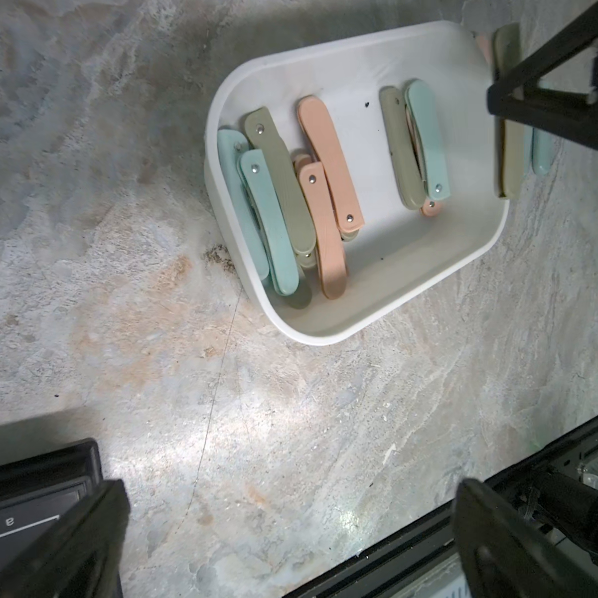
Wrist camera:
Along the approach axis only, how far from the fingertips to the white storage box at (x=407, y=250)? 23.9 cm
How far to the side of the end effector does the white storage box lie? right by 11.3 cm
